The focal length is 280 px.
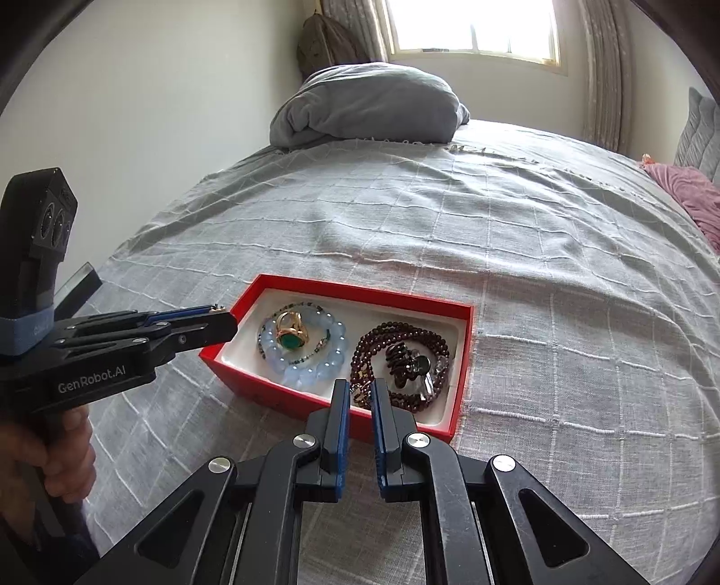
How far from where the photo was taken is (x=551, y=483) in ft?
0.426

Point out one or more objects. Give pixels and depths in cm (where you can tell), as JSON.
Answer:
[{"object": "green-stone ring", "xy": [290, 335]}, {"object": "dark red bead strand", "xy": [362, 353]}, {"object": "tiny earring", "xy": [360, 390], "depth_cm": 16.5}, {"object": "pale blue bead bracelet", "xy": [311, 365]}]

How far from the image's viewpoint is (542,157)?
22.36 inches

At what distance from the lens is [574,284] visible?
0.220 metres

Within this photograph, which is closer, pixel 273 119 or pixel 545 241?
pixel 545 241

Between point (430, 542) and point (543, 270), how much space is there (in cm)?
29.2

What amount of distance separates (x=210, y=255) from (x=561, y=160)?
0.915 metres

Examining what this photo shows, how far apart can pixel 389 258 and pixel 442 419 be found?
200 mm

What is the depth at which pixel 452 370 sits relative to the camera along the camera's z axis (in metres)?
0.161

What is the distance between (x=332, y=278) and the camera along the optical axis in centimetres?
29.9

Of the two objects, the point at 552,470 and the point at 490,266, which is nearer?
the point at 552,470

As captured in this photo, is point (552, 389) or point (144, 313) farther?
point (552, 389)

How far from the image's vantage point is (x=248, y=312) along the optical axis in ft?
0.722

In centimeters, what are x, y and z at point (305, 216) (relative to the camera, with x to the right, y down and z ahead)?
(-8.9, -16.0, 41.5)

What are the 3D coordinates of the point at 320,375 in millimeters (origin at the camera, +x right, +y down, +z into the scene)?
(-27, 38, 175)

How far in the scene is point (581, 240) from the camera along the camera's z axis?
0.294 m

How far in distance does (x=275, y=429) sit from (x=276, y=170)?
2.076ft

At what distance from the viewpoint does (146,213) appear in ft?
3.292
